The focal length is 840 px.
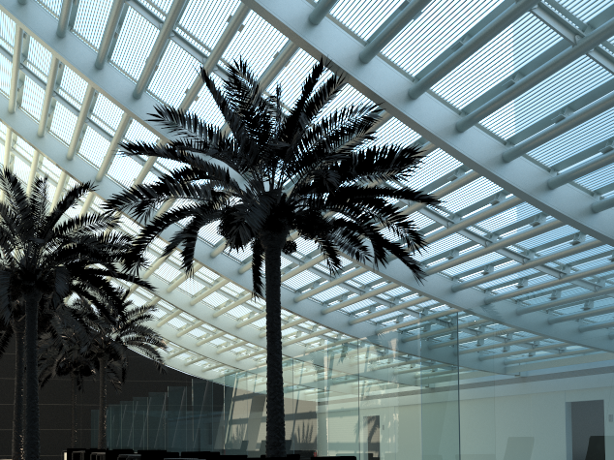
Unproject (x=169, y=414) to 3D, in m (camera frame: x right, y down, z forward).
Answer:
(-3.78, 5.03, 22.72)

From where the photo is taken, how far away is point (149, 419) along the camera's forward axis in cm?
2526

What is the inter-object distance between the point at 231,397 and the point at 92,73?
24.4 ft

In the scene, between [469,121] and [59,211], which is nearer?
[469,121]

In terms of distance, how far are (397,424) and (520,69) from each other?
18.1ft

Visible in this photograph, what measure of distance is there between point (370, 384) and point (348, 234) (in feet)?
11.2

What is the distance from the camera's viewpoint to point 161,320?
36444mm

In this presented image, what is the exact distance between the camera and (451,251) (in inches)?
765

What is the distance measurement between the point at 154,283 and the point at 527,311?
901 inches

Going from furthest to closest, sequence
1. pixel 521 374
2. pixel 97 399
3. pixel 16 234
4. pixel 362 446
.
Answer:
pixel 97 399, pixel 16 234, pixel 362 446, pixel 521 374

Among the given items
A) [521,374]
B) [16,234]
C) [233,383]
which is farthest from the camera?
[233,383]

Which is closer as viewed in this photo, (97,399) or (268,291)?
(268,291)

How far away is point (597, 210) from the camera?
14941 mm

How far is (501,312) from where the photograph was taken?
31.0 feet

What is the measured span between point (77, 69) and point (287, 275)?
815 centimetres

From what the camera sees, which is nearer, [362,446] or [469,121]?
[362,446]

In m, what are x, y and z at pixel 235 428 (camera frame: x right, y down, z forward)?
(-1.51, 4.19, 17.57)

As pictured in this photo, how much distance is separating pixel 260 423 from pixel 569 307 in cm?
968

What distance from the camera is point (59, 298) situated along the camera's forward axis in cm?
1575

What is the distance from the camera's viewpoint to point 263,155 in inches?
495

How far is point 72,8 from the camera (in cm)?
1823

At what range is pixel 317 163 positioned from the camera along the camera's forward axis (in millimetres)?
12762

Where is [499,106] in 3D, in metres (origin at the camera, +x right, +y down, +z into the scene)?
(2.86, -1.79, 13.35)
